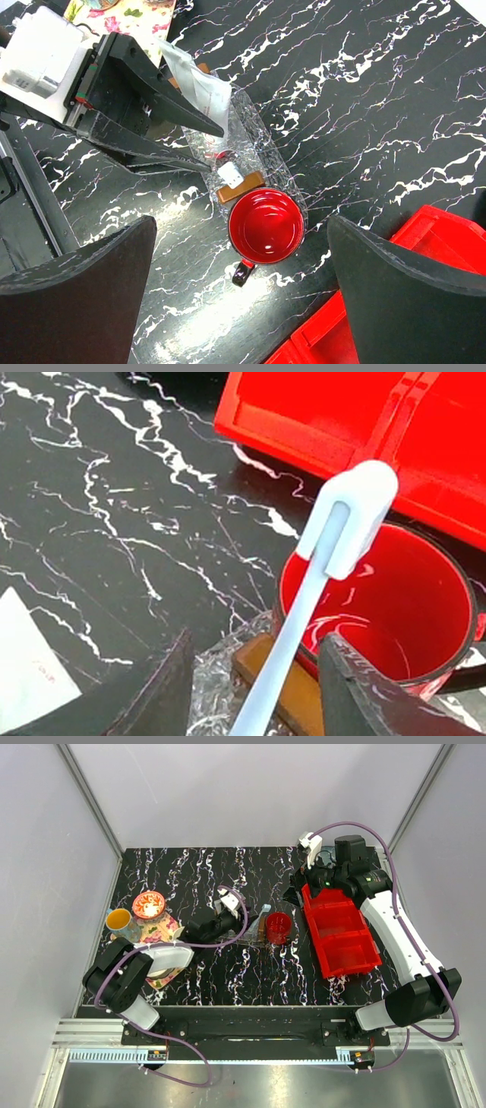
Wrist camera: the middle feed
How far are the pincers' tips from the red mug at (405, 606) in meters?
=> 0.157
hmm, the pale toothbrush at (287, 641)... left of my hand or right?
=> right
What distance along the pointing axis separates the jaws from the pale toothbrush at (287, 641) in meters?
=> 0.012
